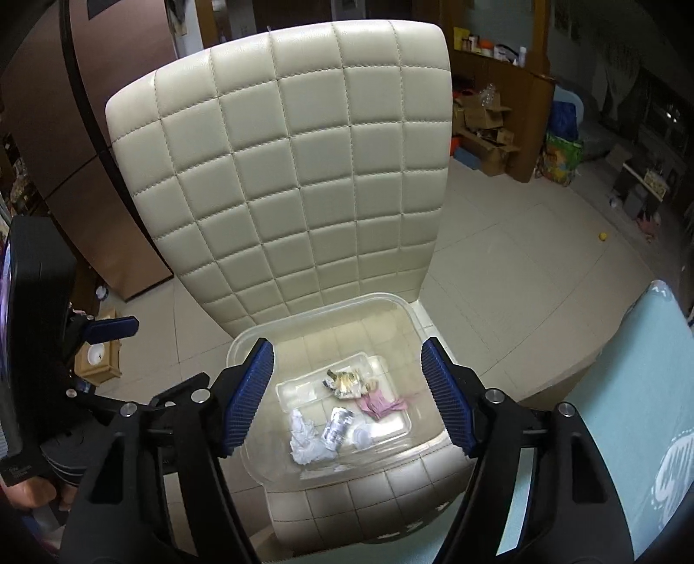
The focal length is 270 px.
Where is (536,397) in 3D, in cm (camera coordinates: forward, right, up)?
(45.0, 43.3, -27.2)

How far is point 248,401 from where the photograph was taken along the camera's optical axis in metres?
0.083

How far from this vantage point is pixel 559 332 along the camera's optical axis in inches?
36.32

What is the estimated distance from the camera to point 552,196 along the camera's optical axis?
1.549 metres

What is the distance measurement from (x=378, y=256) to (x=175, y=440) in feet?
1.233

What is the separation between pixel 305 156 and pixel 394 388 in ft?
1.292

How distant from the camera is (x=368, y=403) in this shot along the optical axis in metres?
0.411

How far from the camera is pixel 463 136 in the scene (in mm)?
1696

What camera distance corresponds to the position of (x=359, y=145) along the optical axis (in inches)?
10.77

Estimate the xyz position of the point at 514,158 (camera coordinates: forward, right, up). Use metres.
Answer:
(1.576, 1.263, 0.904)

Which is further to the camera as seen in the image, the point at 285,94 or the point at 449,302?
the point at 449,302

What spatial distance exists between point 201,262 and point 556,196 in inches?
90.86

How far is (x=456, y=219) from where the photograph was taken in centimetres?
140.1

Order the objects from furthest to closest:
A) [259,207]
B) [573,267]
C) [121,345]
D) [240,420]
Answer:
1. [573,267]
2. [121,345]
3. [259,207]
4. [240,420]

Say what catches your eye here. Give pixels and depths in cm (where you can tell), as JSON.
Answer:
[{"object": "crumpled white tissue", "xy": [306, 442], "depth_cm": 38.7}, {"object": "brown cabinet", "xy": [87, 129]}, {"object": "gold-brown wrapper", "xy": [342, 382], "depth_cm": 42.1}, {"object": "flat clear plastic tray", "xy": [303, 390]}, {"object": "pink wrapper", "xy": [382, 401], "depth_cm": 41.5}, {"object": "clear plastic bin", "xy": [243, 342]}]

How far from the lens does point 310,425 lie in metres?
0.406

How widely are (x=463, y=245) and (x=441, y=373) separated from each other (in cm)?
133.4

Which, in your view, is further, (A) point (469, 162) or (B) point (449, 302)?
(A) point (469, 162)
